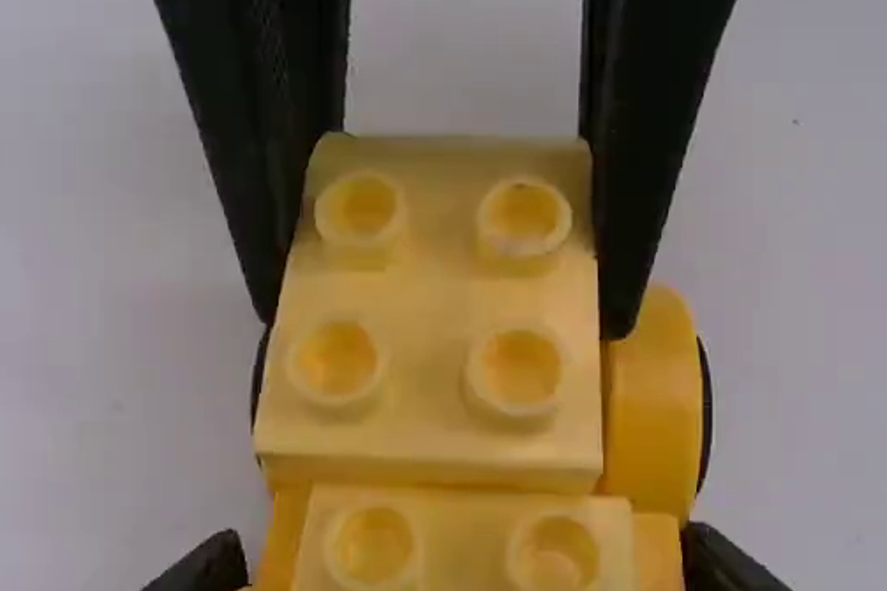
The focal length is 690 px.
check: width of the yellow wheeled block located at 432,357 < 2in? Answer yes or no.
yes

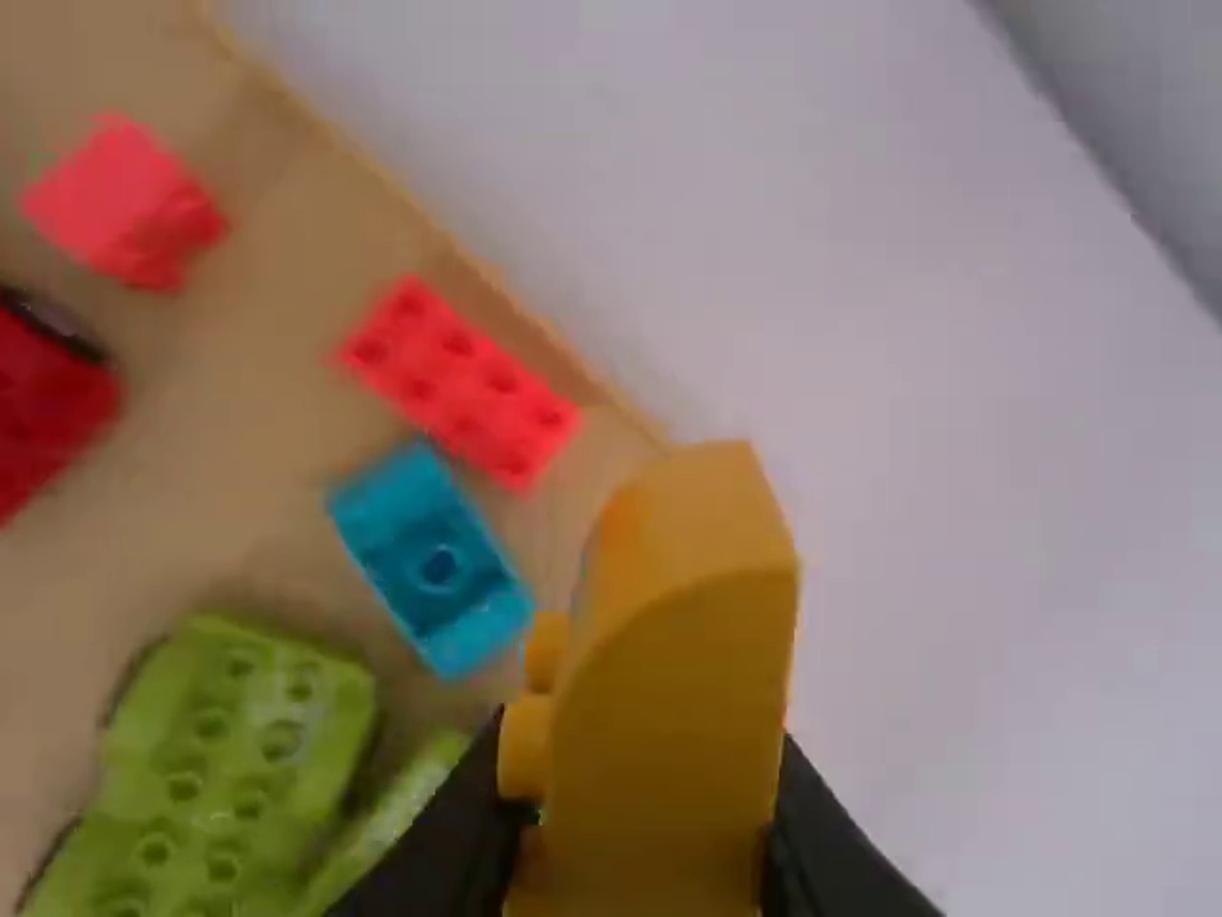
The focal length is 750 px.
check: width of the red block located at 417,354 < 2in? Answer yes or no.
yes

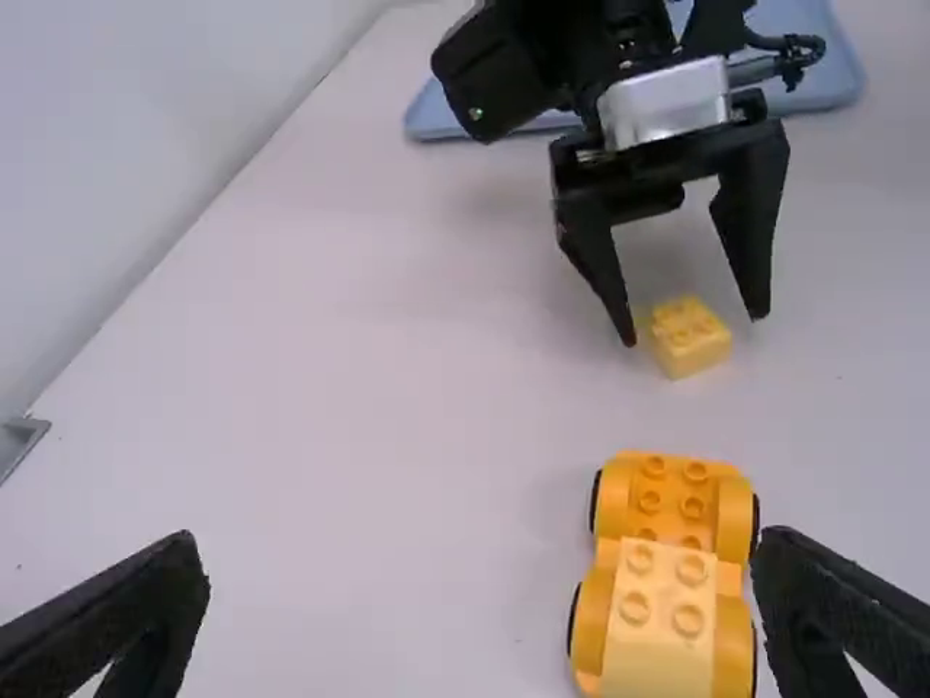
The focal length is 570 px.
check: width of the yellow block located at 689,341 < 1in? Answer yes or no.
no

